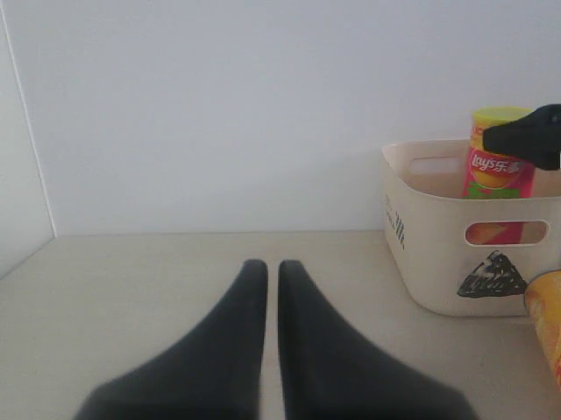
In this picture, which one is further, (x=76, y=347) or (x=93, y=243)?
(x=93, y=243)

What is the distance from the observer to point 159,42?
1.544 ft

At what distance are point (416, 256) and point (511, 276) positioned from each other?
2.68 inches

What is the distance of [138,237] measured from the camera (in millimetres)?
550

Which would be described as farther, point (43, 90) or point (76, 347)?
point (43, 90)

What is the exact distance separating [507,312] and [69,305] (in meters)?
0.387

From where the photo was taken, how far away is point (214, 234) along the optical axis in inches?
21.48

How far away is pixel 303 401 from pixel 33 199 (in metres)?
0.559

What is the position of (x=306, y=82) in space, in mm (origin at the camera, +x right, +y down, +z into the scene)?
(31, -120, 479)

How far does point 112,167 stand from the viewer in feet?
1.730

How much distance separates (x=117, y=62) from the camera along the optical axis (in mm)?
481

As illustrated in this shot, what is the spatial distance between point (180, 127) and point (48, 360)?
0.893ft

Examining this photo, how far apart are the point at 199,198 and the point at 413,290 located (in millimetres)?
280

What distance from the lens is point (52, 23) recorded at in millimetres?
470

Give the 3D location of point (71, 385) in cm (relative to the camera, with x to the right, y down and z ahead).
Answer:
(-14.8, 14.0, 31.1)

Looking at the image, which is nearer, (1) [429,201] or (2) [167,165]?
(1) [429,201]

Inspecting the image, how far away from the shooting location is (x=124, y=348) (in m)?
0.345

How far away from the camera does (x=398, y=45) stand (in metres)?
0.462

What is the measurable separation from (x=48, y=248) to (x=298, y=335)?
1.788 ft

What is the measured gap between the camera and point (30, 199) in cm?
51.9

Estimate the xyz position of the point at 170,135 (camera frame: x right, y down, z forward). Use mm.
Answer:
(-127, -65, 508)
